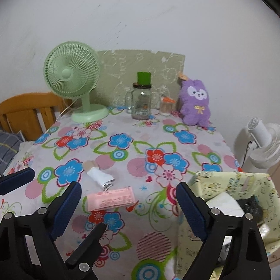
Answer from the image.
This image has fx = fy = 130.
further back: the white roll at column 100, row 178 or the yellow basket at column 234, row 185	The white roll.
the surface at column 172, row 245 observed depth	7 in.
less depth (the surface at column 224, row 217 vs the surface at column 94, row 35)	The surface at column 224, row 217.
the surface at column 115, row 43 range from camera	19 in.
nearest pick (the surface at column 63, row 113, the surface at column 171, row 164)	The surface at column 171, row 164.
